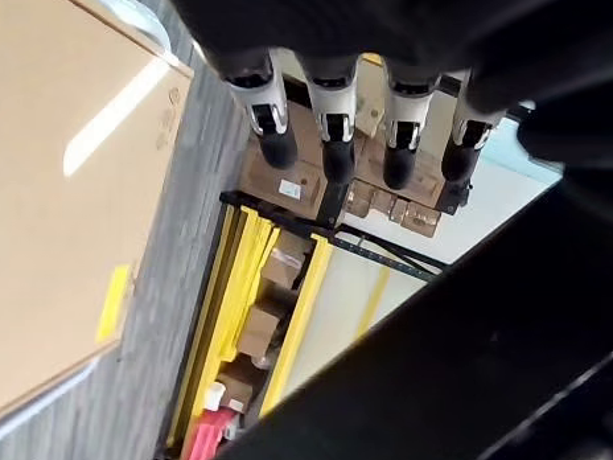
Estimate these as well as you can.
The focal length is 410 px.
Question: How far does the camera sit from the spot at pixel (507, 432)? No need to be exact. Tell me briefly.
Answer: Approximately 11 cm.

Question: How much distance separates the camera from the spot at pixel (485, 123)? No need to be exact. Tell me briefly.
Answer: Estimated at 14 cm.

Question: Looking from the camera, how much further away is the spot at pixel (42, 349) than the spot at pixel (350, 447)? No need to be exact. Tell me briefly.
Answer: Looks like 33 cm.

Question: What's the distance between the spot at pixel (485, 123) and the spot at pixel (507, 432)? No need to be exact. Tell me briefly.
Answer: It comes to 10 cm.

